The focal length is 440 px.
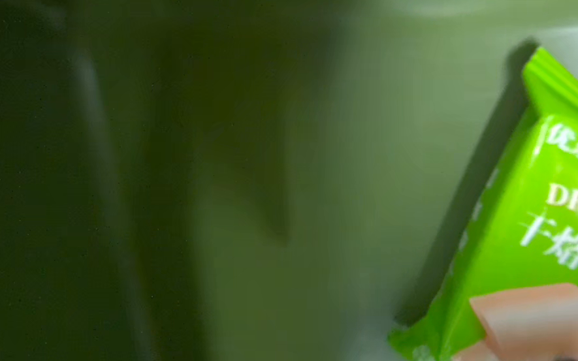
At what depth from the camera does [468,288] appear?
0.09 meters

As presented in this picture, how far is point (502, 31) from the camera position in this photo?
3.53 inches

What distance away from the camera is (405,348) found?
0.11 m

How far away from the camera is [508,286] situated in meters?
0.09

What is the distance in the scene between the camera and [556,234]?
81mm

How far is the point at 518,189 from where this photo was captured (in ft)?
0.27

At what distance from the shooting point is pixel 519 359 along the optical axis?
0.09 meters

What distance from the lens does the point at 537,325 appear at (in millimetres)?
88

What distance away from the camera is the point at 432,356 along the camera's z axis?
104 millimetres
